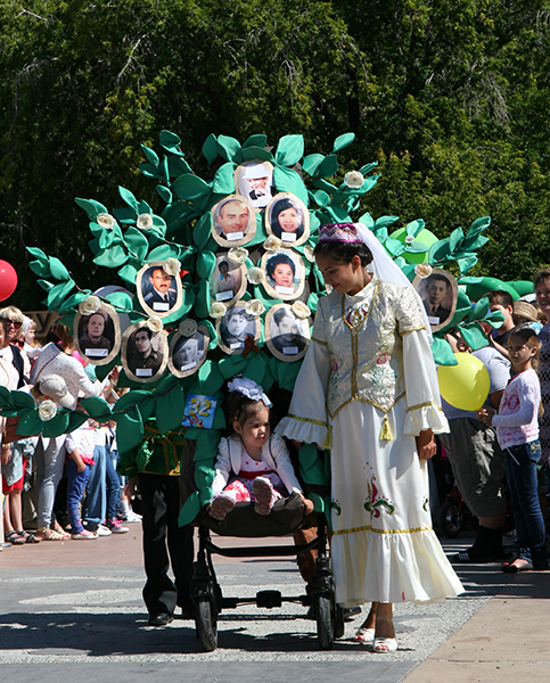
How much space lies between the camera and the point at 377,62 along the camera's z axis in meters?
41.2

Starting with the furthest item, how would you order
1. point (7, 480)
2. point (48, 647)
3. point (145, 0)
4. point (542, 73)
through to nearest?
point (542, 73) > point (145, 0) > point (7, 480) > point (48, 647)

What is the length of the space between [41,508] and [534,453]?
22.9ft

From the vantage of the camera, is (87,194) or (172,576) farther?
(87,194)

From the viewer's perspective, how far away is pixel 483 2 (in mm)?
40031

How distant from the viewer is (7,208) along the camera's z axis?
4400 cm

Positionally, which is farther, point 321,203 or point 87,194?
point 87,194

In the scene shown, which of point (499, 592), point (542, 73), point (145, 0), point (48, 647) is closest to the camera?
point (48, 647)

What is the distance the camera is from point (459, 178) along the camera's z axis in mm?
35656

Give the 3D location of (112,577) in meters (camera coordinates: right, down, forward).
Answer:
(-1.22, 1.77, 15.37)

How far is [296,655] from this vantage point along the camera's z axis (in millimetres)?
9773

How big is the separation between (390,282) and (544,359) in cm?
445

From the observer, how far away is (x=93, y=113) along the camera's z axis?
40.7 meters

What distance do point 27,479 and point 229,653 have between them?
1107 centimetres

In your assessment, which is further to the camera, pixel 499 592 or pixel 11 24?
pixel 11 24

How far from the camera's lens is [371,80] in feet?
129

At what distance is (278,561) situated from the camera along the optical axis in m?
16.7

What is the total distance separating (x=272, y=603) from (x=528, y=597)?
2730mm

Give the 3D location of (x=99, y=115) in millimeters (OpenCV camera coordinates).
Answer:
(-3451, -4448, 40375)

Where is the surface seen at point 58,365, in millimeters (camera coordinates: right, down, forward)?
(-1863, 211, 17672)

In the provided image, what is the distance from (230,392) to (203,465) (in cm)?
41

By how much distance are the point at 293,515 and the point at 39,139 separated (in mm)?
31390

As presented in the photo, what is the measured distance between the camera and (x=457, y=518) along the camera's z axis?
18828 millimetres
